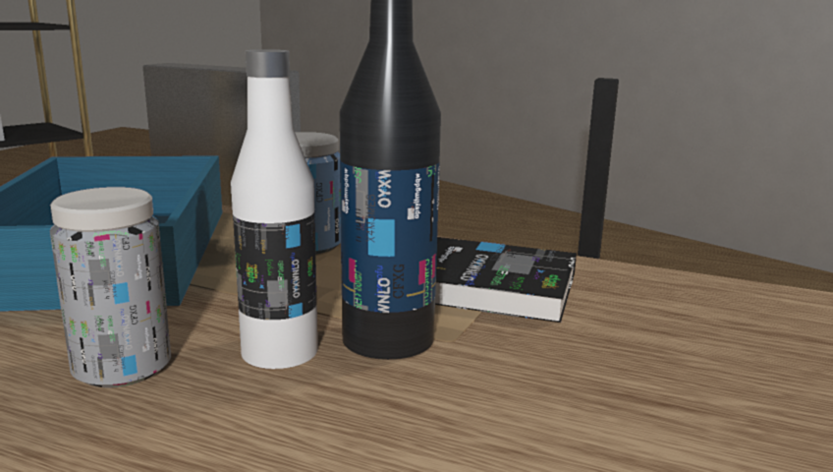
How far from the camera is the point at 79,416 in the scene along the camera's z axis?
1.541 feet

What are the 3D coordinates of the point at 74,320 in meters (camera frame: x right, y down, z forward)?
(-0.234, 0.058, 0.485)

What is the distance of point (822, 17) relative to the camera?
3.063 meters

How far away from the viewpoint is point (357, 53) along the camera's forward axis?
510.7 centimetres

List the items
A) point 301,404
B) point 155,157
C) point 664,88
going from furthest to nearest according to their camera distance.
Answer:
1. point 664,88
2. point 155,157
3. point 301,404

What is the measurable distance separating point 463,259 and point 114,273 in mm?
339

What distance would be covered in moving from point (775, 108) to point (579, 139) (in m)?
1.044

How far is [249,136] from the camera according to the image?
500 millimetres

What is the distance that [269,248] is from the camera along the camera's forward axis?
0.507m

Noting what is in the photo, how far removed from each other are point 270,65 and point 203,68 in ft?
5.994

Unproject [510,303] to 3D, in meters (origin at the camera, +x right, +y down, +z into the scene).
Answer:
(0.084, 0.060, 0.633)

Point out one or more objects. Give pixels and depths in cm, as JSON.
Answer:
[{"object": "bottle", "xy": [274, 224], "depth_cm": 50.2}]

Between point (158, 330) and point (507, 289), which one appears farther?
point (507, 289)

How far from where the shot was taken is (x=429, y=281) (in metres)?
0.551

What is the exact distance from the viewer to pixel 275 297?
0.519 metres

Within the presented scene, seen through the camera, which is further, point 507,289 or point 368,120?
point 507,289

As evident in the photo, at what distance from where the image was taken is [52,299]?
0.623m

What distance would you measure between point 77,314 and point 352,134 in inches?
8.86
